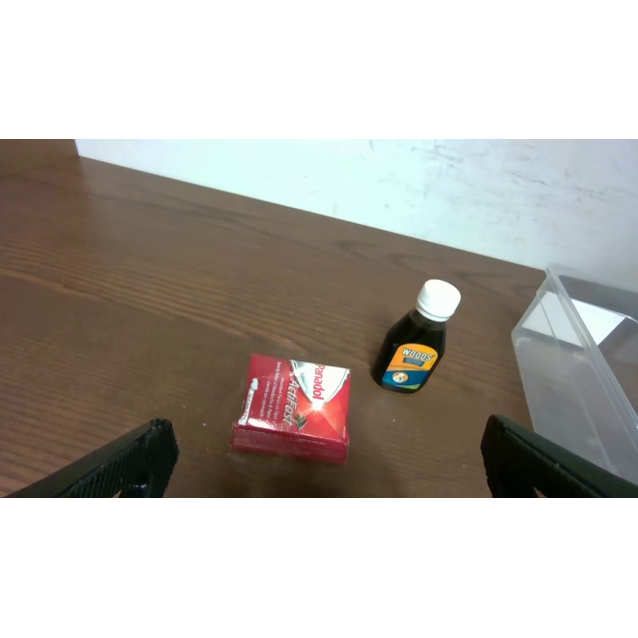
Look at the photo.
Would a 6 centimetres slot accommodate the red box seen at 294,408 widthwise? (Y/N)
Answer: N.
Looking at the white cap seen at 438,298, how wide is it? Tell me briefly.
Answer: The physical width of the white cap seen at 438,298 comes out to 2.9 centimetres.
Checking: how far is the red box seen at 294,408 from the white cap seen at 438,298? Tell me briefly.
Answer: The red box seen at 294,408 and the white cap seen at 438,298 are 13.8 centimetres apart.
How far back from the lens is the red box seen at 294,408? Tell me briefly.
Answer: In this image, the depth of the red box seen at 294,408 is roughly 23.8 centimetres.
